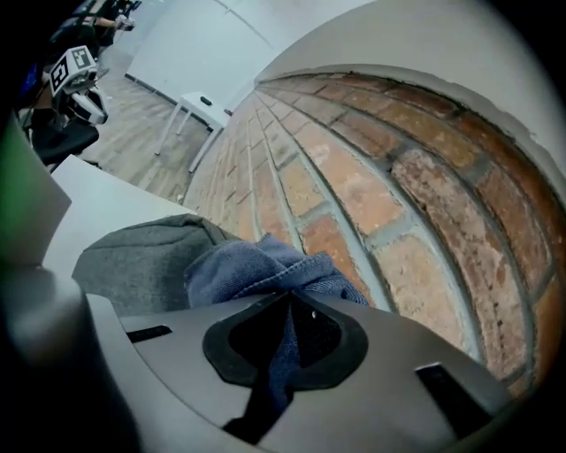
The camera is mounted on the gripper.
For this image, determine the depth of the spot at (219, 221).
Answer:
31.1 centimetres.
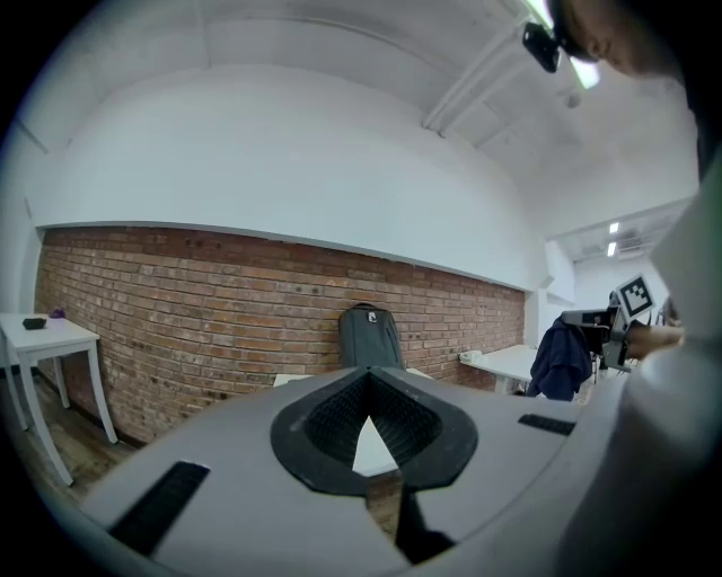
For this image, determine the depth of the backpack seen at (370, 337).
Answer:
71.9 centimetres.
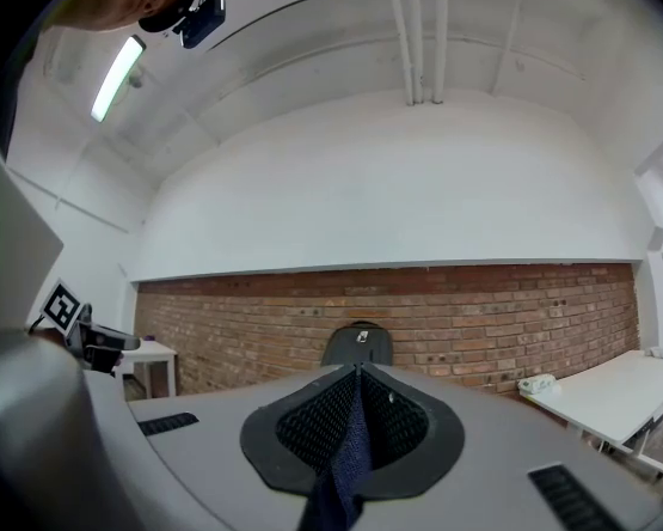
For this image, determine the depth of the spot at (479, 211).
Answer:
69.1 centimetres.
